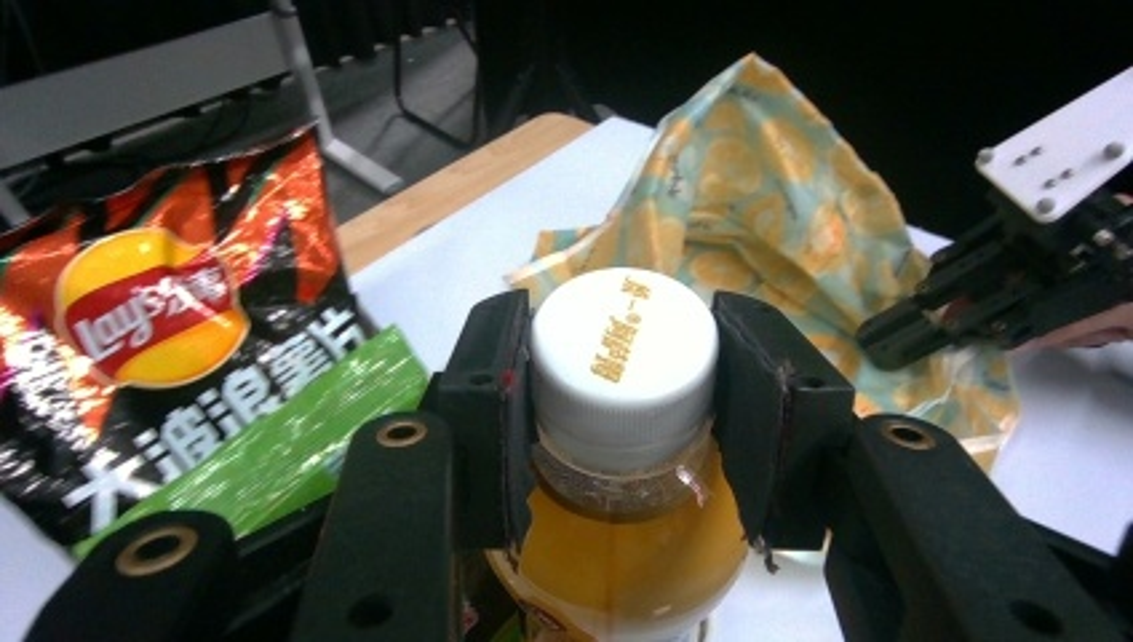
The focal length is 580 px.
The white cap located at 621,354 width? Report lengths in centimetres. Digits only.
2.8
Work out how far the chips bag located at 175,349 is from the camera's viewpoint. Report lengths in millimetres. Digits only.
197
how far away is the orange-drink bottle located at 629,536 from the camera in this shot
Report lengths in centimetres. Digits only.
10.0
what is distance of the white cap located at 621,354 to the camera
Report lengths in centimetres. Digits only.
9.2
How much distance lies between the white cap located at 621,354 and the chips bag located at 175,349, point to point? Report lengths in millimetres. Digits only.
178
